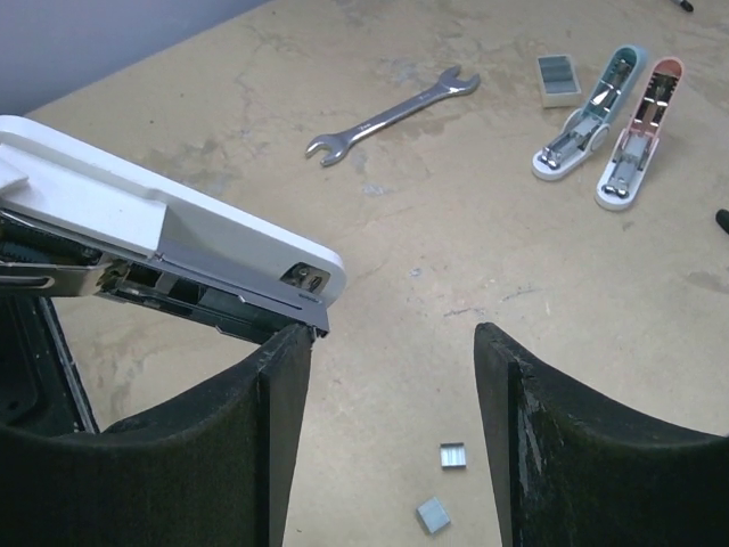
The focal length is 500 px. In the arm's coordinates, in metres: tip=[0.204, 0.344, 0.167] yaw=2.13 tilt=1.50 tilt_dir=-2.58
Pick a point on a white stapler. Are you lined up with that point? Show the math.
White stapler: at (41, 219)
Going straight down, the gripper lands at: (425, 467)
Error right in the image ≈ -0.070 m
Error up in the image ≈ 0.000 m
Image right, in the arm's axes = (cos(yaw), sin(yaw)) = (cos(2.13), sin(2.13)) = (-0.531, 0.848)
Image up, in the arm's axes = (-sin(yaw), cos(yaw)) = (-0.848, -0.531)
Move = error right × image right + error up × image up = -0.070 × (-0.531, 0.848) + 0.000 × (-0.848, -0.531) = (0.037, -0.059) m
Goal = tip + move = (0.204, 0.344) + (0.037, -0.059) = (0.241, 0.285) m
Length of the move = √(0.037² + (-0.059)²) = 0.070 m
Lined up (within 0.02 m)? 0.070 ≥ 0.02, so no
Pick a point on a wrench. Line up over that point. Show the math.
Wrench: at (450, 86)
Going straight down, the gripper lands at: (425, 467)
Error right in the image ≈ 0.035 m
Error up in the image ≈ 0.326 m
Image right, in the arm's axes = (cos(yaw), sin(yaw)) = (cos(2.13), sin(2.13)) = (-0.531, 0.848)
Image up, in the arm's axes = (-sin(yaw), cos(yaw)) = (-0.848, -0.531)
Move = error right × image right + error up × image up = 0.035 × (-0.531, 0.848) + 0.326 × (-0.848, -0.531) = (-0.295, -0.143) m
Goal = tip + move = (0.204, 0.344) + (-0.295, -0.143) = (-0.091, 0.201) m
Length of the move = √((-0.295)² + (-0.143)²) = 0.328 m
Lined up before the move (within 0.02 m)? 0.328 ≥ 0.02, so no
